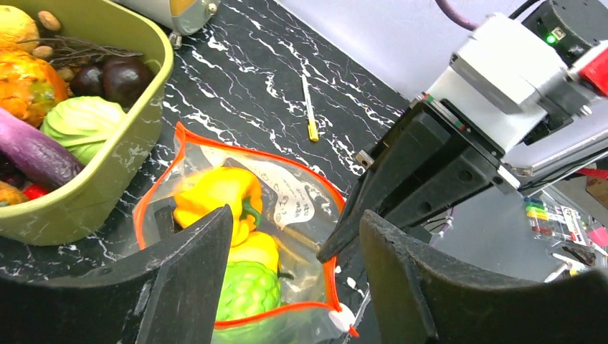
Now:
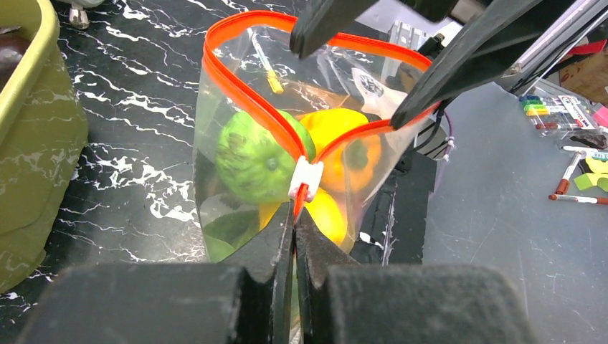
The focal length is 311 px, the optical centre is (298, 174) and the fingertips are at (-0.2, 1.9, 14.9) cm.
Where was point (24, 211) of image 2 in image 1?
[106, 187]
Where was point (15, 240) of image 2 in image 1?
[95, 210]
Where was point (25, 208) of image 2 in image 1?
[109, 189]
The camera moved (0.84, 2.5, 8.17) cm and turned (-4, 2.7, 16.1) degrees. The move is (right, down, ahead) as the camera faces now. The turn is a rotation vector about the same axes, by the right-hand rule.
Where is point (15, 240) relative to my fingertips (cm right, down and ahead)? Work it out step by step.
In image 1: (95, 210)
Lens distortion: small
Without the rotation = (95, 210) rotated by (4, -2.7, -16.1) degrees = (92, 247)
Shift in x = 92 - 15 = 77 px
Pixels from centre = 92 - 298 = -206 px
Depth = (focal length * move right - pixels from centre * move ahead) / shift = (311 * 0.84 - (-206) * 8.17) / 77 = (261.24 - (-1683.02)) / 77 = 1944.26 / 77 = 25.3 cm
Right of the camera ~ -23.4 cm
Down from the camera ~ 5.4 cm
Offset = (right, down, depth) - fingertips = (-23.4, 5.4, 25.3) - (-0.2, 1.9, 14.9) = (-23.2, 3.5, 10.4) cm
Between the fingers? no
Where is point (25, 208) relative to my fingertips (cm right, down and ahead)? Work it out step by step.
In image 1: (109, 189)
Lens distortion: small
Without the rotation = (109, 189) rotated by (4, -2.7, -16.1) degrees = (99, 223)
Shift in x = 99 - 25 = 74 px
Pixels from centre = 99 - 298 = -199 px
Depth = (focal length * move right - pixels from centre * move ahead) / shift = (311 * 0.84 - (-199) * 8.17) / 74 = (261.24 - (-1625.83)) / 74 = 1887.07 / 74 = 25.5 cm
Right of the camera ~ -22.8 cm
Down from the camera ~ 2.8 cm
Offset = (right, down, depth) - fingertips = (-22.8, 2.8, 25.5) - (-0.2, 1.9, 14.9) = (-22.6, 0.9, 10.6) cm
Between the fingers? no
